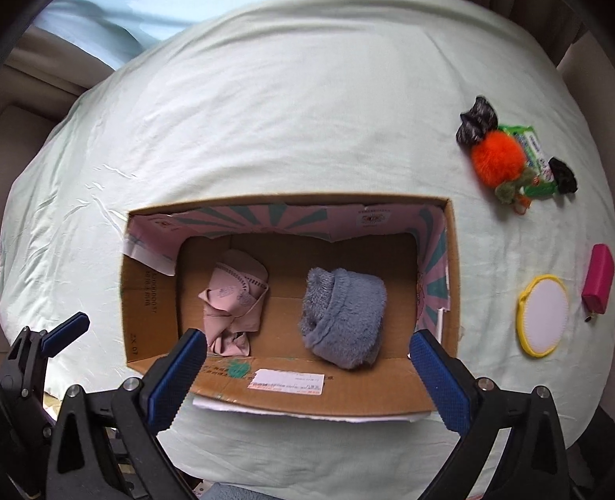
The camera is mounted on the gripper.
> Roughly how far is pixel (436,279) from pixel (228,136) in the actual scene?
28.1 cm
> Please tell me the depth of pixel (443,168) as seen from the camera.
22.2 cm
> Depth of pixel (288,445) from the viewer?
21.0 cm
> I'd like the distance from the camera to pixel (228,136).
27.3 cm
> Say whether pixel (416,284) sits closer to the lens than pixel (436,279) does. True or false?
false
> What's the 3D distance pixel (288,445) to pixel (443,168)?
35.6 cm
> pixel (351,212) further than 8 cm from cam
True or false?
true
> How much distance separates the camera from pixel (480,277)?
20.2 cm
